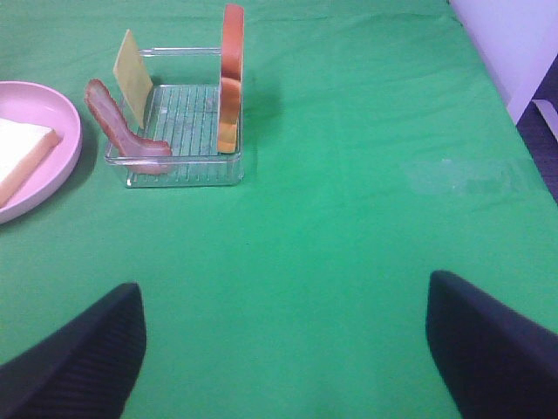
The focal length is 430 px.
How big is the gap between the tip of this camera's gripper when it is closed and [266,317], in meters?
0.253

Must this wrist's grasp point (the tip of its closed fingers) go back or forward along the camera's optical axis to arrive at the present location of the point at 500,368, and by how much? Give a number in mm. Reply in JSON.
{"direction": "back", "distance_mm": 34}

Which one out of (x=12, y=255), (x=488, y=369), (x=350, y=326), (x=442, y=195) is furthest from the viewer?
(x=442, y=195)

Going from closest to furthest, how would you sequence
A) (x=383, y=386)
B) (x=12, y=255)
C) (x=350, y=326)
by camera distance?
1. (x=383, y=386)
2. (x=350, y=326)
3. (x=12, y=255)

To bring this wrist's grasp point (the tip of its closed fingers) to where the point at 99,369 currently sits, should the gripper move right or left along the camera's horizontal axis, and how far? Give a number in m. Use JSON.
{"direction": "left", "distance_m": 0.038}

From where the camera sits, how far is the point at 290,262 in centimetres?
39.6

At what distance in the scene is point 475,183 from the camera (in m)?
0.461

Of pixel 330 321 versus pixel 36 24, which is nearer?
pixel 330 321

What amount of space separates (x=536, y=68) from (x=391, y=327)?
422mm

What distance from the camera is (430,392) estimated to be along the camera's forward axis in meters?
0.329

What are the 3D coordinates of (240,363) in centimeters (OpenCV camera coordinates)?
(-3.0, 13.1, 33.9)

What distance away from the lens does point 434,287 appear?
0.374 feet

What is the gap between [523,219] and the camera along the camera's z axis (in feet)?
1.421

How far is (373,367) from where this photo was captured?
0.339m

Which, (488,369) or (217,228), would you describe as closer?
(488,369)

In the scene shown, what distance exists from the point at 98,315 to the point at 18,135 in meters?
0.429

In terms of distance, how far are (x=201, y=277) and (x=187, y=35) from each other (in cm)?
38.7

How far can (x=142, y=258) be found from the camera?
1.299 ft

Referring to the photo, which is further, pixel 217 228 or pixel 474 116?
pixel 474 116

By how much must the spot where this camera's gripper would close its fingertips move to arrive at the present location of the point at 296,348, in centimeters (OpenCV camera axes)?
(1.3, 9.1, 22.7)

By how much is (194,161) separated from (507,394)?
373 millimetres

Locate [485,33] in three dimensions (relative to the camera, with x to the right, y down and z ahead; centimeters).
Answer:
(30.2, -23.5, 64.5)

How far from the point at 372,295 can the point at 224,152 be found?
21.4 centimetres

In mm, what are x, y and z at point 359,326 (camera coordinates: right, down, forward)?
(66, 108, 360)

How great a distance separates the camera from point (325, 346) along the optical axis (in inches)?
13.72

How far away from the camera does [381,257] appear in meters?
0.402

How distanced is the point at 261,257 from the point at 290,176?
0.103m
